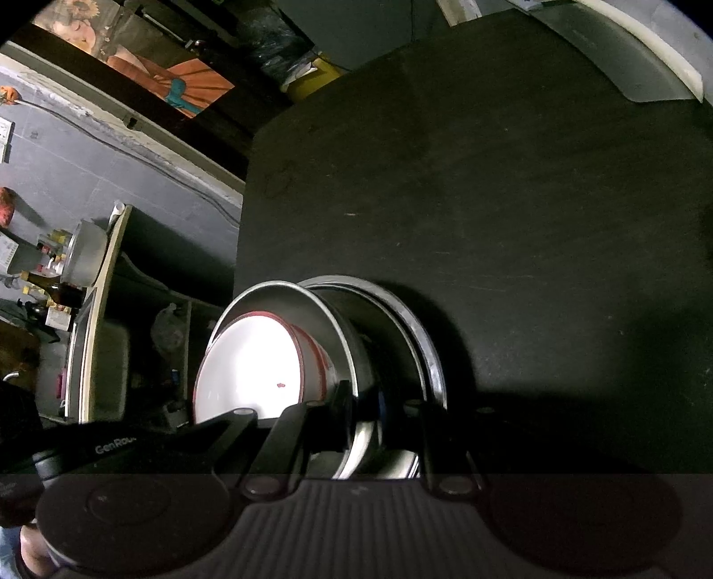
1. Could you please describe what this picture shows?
A black gripper is at a stack of metal dishes with a white, red-rimmed piece on top, on a dark tabletop in a cluttered room with grey walls.
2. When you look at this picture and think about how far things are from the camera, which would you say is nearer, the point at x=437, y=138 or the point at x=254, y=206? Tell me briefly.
the point at x=437, y=138
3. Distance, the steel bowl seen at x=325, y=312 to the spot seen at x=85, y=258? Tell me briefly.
Just about 37.5 inches.
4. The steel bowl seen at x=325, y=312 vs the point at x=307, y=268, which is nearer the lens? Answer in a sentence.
The steel bowl seen at x=325, y=312 is the nearer one.
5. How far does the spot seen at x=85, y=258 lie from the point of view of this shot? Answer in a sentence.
That's 27.2 inches.
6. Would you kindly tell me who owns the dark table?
I'm afraid the photo can't tell me who owns the table.
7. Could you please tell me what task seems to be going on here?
Gripping or stacking dishes.
